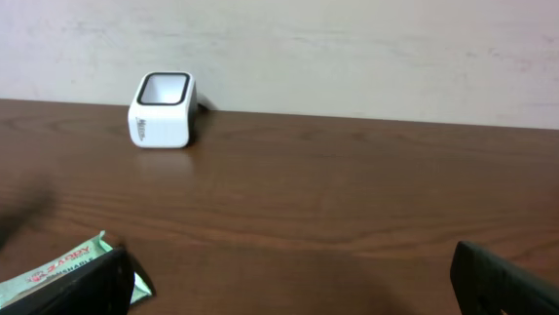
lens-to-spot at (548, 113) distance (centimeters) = 55.1
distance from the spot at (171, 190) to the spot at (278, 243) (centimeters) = 15.7
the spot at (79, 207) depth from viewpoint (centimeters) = 36.4
